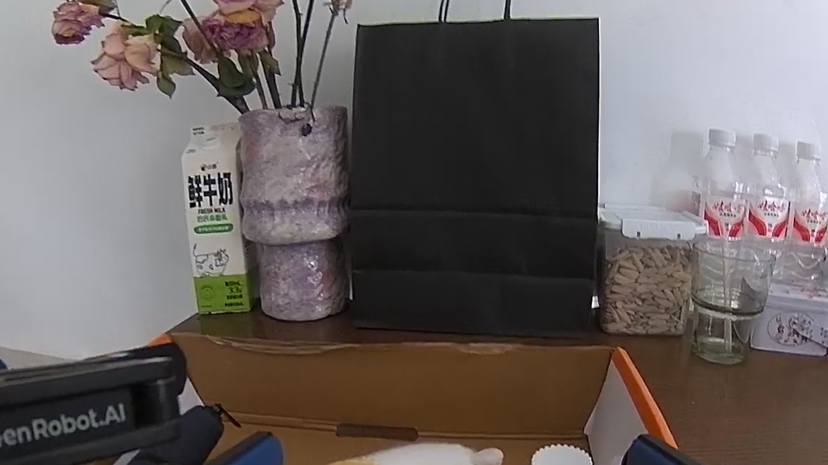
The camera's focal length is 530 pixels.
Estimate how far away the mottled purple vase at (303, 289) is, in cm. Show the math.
Physical span ≈ 8.8 cm
Edges: (299, 243), (306, 320)
Span in the image = √((306 - 299)² + (320 - 243)²) = 77 px
Distance = focal length × physical span / span in the image = 530 × 8.8 / 77 = 60.6 cm
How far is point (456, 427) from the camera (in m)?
0.366
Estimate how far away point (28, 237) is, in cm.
74.7
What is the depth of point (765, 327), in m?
0.492
